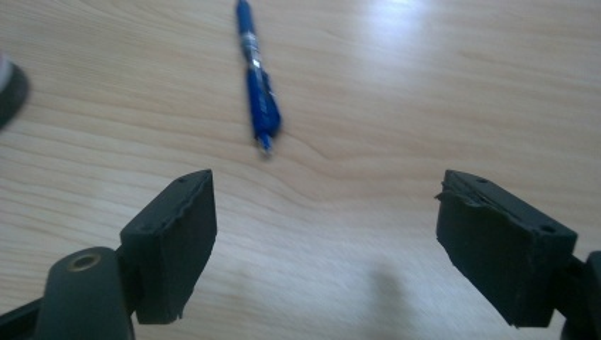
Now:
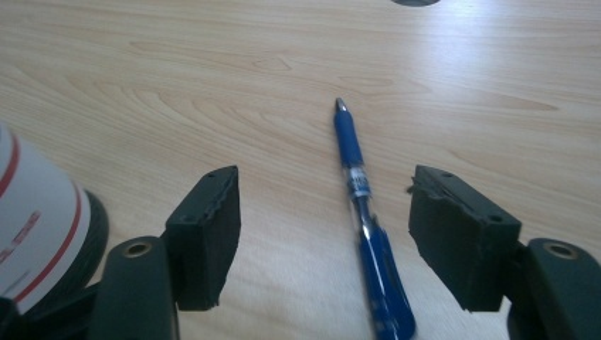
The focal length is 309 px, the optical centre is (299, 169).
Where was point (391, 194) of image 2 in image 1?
[279, 56]
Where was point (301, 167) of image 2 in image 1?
[208, 43]
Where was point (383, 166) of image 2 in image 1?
[275, 40]
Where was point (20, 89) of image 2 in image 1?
out of view
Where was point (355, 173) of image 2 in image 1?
[249, 39]
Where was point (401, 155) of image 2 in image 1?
[291, 33]
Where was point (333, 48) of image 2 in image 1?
out of view
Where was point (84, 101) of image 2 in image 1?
out of view
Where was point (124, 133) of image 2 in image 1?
[42, 23]
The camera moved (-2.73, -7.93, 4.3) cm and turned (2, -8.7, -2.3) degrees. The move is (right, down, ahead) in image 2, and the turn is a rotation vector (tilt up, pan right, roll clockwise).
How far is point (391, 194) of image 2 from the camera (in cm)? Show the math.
In image 1: (279, 56)
Lens distortion: small
Without the rotation = (279, 56) rotated by (-2, 8.7, 2.3) degrees = (330, 68)
Shift in y = 68 - 194 = -126 px
Pixels from centre = 68 - 169 = -101 px
Depth = (focal length * move down - pixels from centre * move ahead) / shift = (309 * (-7.93) - (-101) * 4.3) / (-126) = (-2450.37 - (-434.3)) / (-126) = -2016.07 / (-126) = 16.0 cm
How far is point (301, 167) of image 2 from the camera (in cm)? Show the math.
In image 1: (208, 43)
Lens distortion: small
Without the rotation = (208, 43) rotated by (-2, 8.7, 2.3) degrees = (263, 57)
Shift in y = 57 - 167 = -110 px
Pixels from centre = 57 - 169 = -112 px
Depth = (focal length * move down - pixels from centre * move ahead) / shift = (309 * (-7.93) - (-112) * 4.3) / (-110) = (-2450.37 - (-481.6)) / (-110) = -1968.77 / (-110) = 17.9 cm
